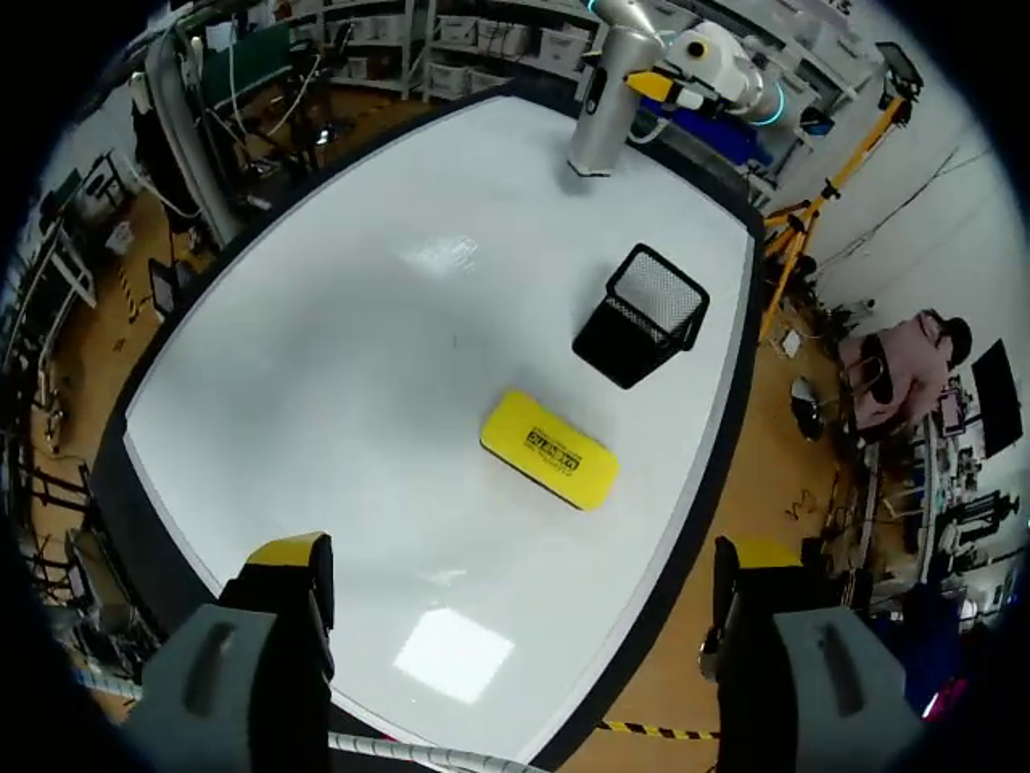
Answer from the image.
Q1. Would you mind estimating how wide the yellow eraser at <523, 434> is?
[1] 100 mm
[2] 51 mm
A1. 2

